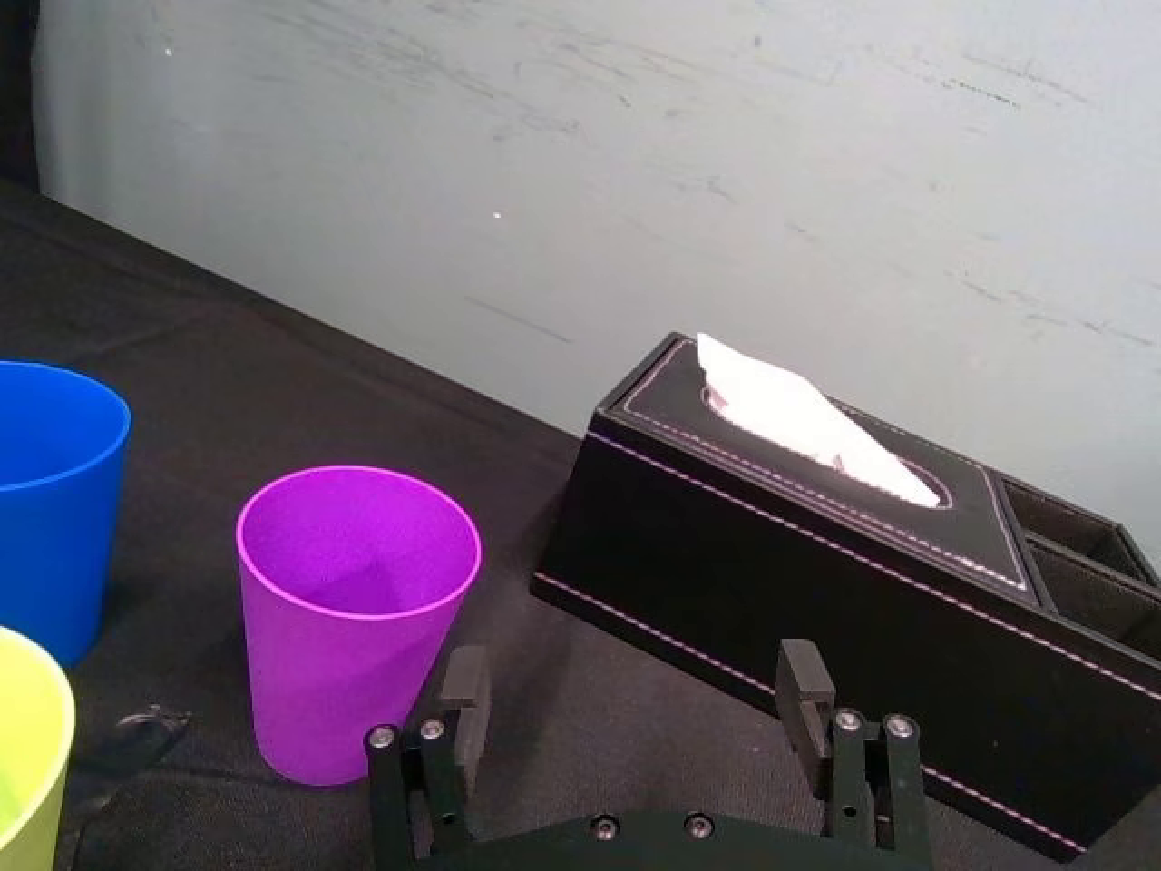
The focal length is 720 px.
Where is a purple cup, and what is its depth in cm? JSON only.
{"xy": [360, 617], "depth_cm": 16.7}
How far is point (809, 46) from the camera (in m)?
0.543
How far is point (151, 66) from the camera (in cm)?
74.6
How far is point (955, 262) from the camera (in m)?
0.566
